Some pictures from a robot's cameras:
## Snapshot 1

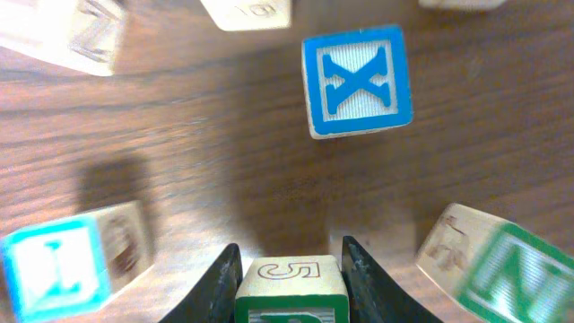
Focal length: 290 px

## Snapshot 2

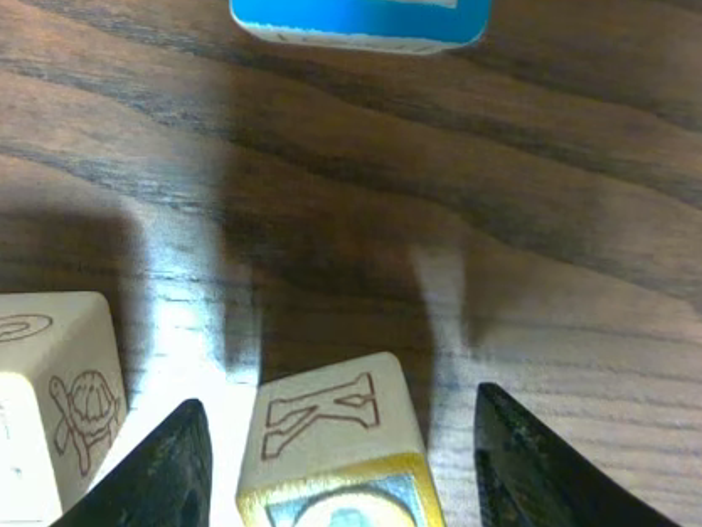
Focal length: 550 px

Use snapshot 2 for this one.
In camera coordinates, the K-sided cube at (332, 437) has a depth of nine centimetres.
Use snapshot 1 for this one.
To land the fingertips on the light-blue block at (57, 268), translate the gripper seven centimetres to the left, zero centimetres down and zero centimetres back.
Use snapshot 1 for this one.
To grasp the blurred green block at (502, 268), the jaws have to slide right.
